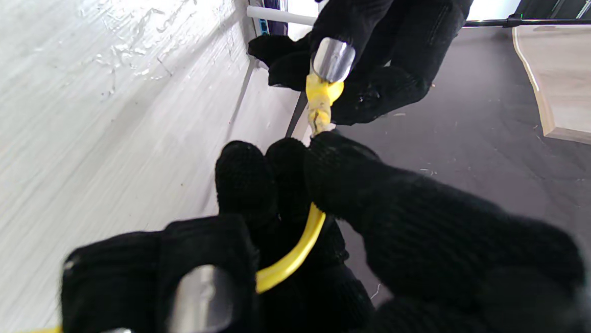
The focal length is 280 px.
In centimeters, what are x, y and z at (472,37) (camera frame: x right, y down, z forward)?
(54.4, -39.7, 87.1)

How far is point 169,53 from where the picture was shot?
0.251 m

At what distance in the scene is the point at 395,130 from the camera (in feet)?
2.169

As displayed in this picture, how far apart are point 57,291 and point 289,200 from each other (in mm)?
185

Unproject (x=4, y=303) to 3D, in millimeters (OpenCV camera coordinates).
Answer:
(-163, 77, 148)

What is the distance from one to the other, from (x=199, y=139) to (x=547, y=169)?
64.5 cm

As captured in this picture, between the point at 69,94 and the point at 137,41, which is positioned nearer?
the point at 69,94

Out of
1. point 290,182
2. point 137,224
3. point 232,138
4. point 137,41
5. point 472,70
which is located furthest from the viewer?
point 472,70

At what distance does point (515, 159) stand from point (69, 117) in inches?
28.02

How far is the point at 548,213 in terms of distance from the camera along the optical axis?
50.2 cm

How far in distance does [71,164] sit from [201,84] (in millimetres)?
162

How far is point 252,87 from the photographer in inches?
17.23

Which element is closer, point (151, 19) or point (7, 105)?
point (7, 105)

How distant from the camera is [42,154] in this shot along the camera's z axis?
0.520 feet

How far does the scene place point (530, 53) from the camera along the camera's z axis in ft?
2.567

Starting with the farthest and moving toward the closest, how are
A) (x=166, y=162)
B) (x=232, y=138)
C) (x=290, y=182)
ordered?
(x=232, y=138), (x=166, y=162), (x=290, y=182)

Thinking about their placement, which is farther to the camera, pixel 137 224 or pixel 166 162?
pixel 166 162

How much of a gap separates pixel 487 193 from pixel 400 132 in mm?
214

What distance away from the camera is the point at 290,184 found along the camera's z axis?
0.340 ft

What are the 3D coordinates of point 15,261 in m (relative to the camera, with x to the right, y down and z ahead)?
(-0.160, 0.054, 0.151)

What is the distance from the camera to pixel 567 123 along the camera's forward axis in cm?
60.4

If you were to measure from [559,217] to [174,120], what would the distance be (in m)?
0.636

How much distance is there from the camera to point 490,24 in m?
0.898
